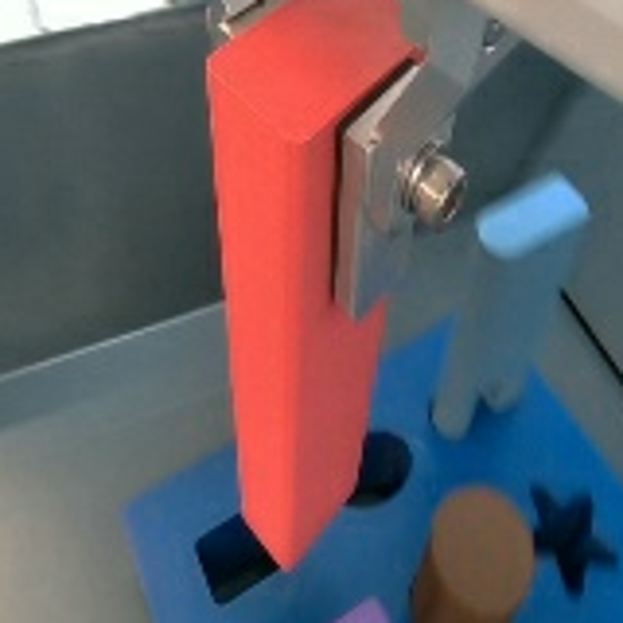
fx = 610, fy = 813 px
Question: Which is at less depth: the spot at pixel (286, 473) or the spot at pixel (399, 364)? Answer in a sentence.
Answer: The spot at pixel (286, 473) is closer.

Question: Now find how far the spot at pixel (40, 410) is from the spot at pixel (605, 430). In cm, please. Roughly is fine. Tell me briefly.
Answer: Approximately 36cm.

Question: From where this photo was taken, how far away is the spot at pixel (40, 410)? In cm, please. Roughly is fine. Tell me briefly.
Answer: Approximately 38cm.

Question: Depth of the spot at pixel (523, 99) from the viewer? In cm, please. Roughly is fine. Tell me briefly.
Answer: Close to 46cm.

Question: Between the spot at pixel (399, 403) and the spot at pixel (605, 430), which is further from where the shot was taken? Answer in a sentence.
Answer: The spot at pixel (605, 430) is further away.

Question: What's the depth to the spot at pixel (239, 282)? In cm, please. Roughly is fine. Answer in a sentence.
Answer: That's 15cm.

